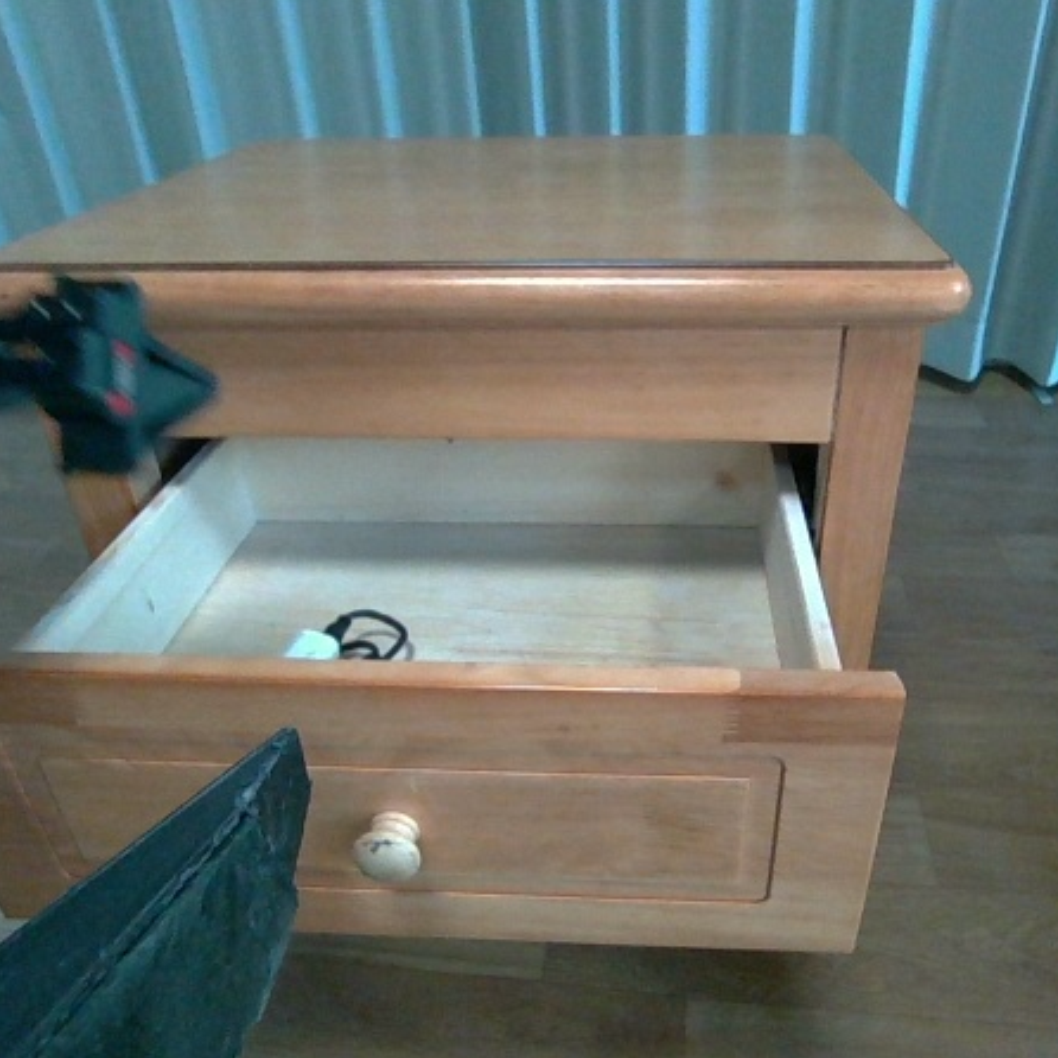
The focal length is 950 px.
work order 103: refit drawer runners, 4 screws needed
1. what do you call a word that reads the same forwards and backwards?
it's called a palindrome.
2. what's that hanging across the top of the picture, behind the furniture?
it looks like a pleated curtain or blind.
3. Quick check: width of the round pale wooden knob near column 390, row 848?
2.3 cm
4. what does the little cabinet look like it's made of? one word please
wood
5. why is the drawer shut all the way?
it isn't shut, the drawer is pulled open.
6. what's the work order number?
work order 103
